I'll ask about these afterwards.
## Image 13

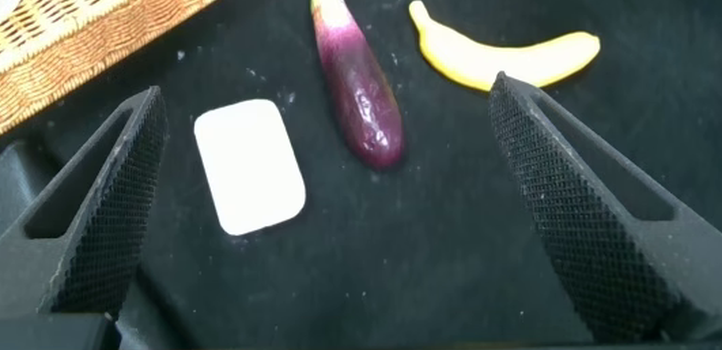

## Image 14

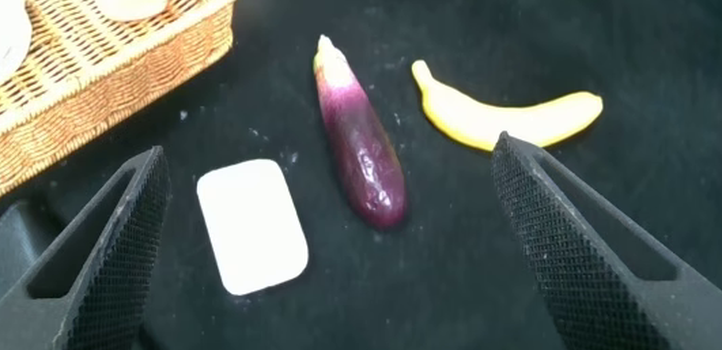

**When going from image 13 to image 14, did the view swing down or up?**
up

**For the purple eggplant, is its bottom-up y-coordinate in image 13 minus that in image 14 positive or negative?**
positive

